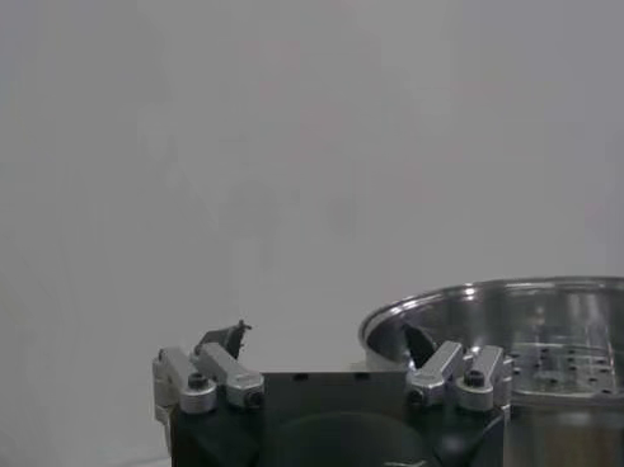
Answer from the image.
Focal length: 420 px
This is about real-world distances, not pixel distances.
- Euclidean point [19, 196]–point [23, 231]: 50 millimeters
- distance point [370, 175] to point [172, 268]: 330 millimeters
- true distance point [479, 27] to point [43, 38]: 628 millimeters
